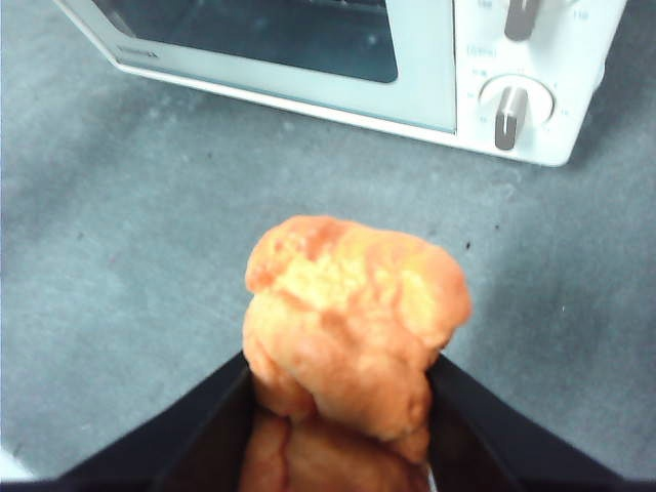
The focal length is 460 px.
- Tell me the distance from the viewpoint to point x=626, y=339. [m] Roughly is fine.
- It's roughly 0.26 meters from the lens.
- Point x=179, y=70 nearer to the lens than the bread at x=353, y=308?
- no
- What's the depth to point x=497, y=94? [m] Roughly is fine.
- Close to 0.24 meters.
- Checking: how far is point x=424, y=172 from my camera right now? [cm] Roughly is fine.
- I'd say 32 centimeters.
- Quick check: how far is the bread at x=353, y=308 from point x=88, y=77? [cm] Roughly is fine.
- About 46 centimeters.
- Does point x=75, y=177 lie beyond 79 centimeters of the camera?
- no
